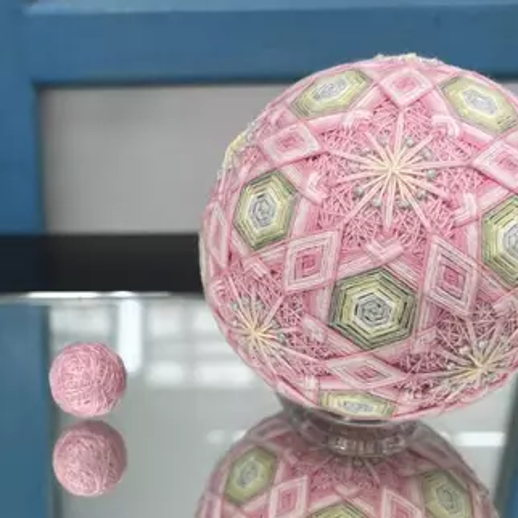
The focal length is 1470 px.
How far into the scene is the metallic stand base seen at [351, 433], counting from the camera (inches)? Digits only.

15.0

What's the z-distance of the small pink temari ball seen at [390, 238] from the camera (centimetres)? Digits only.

32.1

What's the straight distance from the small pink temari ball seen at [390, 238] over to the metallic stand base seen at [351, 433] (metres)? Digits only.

0.077

